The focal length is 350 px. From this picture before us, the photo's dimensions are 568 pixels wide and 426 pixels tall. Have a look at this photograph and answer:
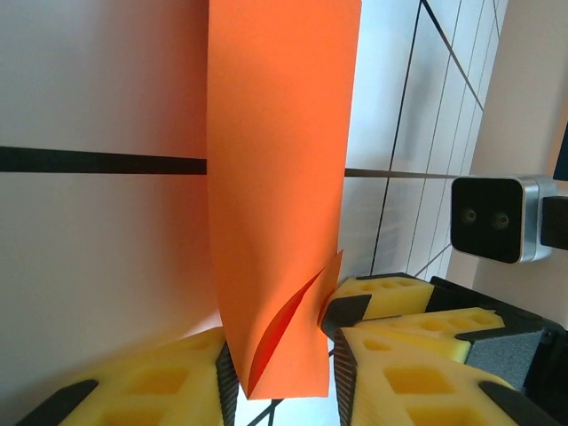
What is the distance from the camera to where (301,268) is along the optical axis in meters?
0.11

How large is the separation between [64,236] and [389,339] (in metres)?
0.07

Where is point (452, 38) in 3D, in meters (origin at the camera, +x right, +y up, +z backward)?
(0.133, 0.138, -0.272)

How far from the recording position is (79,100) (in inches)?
2.42

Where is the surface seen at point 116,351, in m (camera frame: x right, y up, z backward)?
(-0.037, -0.031, -0.079)

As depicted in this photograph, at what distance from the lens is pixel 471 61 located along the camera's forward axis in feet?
1.18

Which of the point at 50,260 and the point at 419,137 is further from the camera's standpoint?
the point at 419,137

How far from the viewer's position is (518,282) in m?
0.17

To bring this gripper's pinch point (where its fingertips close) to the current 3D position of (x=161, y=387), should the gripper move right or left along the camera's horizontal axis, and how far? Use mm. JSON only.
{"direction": "left", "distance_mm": 27}

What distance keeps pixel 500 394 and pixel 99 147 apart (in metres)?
0.09

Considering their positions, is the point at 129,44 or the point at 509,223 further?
the point at 509,223

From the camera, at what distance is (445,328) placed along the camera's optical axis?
0.13 metres

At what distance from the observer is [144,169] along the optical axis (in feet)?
0.25

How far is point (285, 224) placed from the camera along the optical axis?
3.70 inches

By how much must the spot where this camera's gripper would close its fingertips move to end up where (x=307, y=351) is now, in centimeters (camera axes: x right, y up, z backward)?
(0.8, -1.7, -3.7)

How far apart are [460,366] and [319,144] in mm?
64

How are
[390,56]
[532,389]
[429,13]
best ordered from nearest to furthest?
[532,389], [390,56], [429,13]

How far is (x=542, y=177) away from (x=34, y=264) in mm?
193

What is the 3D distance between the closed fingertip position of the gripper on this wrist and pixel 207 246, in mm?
34

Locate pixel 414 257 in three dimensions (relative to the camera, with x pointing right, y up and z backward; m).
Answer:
(0.123, -0.040, -0.327)

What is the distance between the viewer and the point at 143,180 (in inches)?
2.97

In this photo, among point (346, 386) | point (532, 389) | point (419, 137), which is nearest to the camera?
point (346, 386)

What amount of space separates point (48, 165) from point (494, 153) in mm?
647

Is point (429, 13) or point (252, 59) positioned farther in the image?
point (429, 13)

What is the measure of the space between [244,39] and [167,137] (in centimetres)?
2.7

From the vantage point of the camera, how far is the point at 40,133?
0.189ft

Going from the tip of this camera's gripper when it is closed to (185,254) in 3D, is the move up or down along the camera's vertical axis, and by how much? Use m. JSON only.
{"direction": "up", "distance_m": 0.024}
